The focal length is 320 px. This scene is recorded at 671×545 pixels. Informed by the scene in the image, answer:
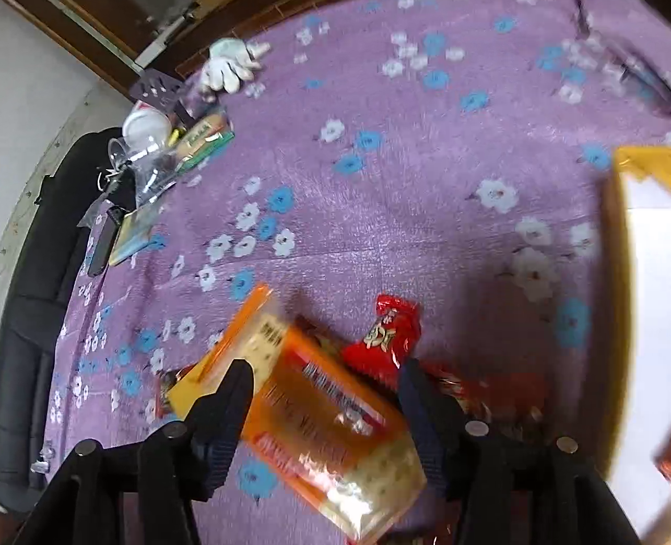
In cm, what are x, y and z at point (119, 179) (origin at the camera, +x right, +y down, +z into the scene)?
(-29.3, -13.0, 35.2)

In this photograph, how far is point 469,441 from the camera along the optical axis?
0.069 metres

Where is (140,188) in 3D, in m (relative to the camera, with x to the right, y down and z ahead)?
(-0.247, -0.110, 0.346)

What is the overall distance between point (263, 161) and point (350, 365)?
0.209 metres

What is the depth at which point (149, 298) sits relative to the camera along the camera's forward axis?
27.3 cm

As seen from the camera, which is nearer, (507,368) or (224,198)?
(507,368)

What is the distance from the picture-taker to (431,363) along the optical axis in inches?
5.53

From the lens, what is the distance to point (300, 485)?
11.6 cm

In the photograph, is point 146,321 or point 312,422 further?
point 146,321

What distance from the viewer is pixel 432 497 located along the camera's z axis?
113 mm

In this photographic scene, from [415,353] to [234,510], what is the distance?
146mm

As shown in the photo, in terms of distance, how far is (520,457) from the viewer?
0.210ft

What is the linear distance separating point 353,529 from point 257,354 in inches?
3.61

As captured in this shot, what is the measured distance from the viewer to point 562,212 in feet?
0.444

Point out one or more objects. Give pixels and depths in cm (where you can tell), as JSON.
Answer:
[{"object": "white glove", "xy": [227, 63], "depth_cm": 38.1}, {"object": "green packet", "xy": [202, 138], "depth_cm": 33.9}, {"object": "black chair", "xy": [30, 306]}, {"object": "orange cracker pack", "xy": [327, 415], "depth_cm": 12.4}, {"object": "yellow-rimmed white tray", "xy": [629, 264]}]

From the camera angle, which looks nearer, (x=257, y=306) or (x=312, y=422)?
(x=312, y=422)

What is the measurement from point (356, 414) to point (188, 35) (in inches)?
52.15

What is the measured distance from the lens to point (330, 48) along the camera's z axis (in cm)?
31.7
